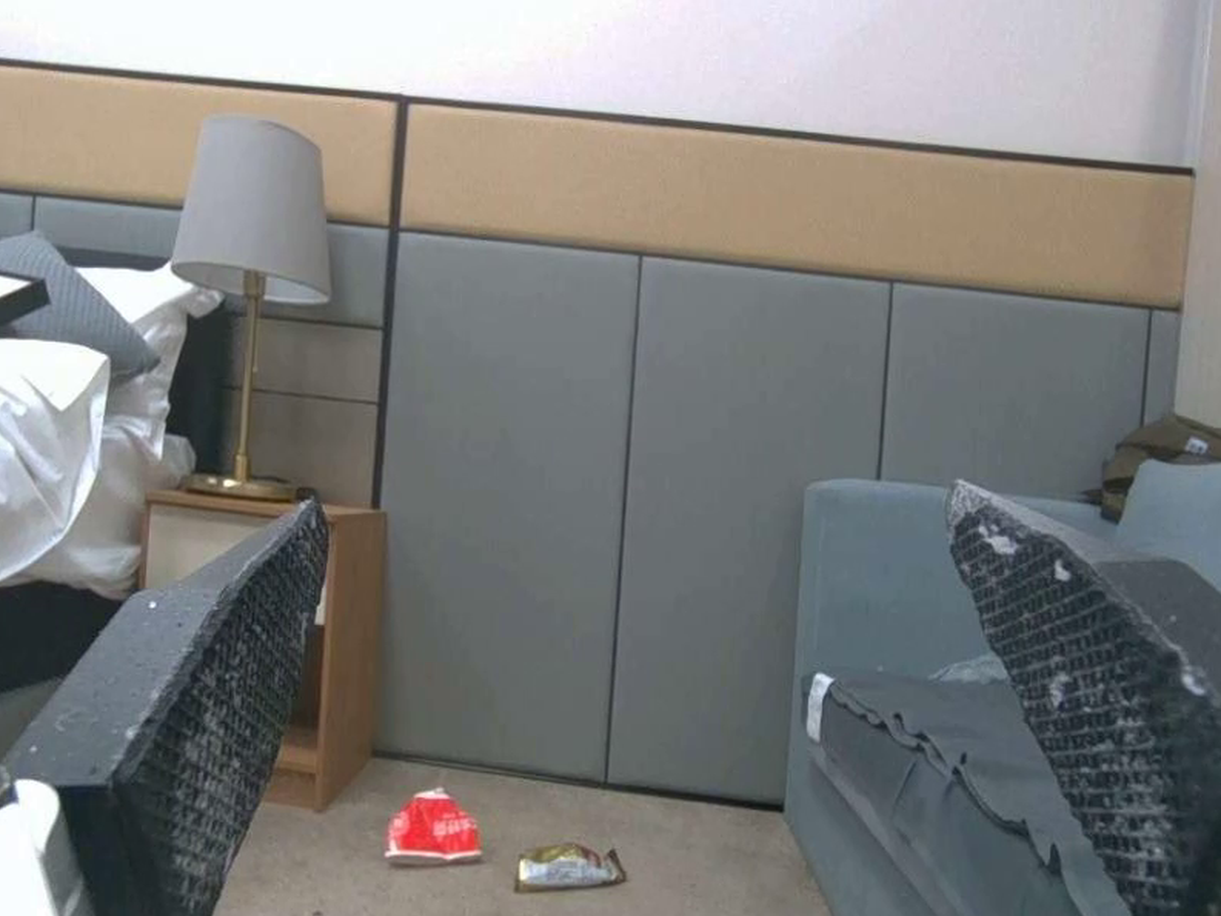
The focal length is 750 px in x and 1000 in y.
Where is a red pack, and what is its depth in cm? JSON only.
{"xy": [431, 830], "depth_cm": 130.7}
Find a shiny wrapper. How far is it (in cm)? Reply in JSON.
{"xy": [570, 865], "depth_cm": 130.1}
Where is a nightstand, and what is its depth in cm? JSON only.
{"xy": [190, 527], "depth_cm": 138.6}
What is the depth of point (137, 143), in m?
1.756
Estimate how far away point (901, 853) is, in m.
0.901
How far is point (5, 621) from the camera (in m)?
1.116
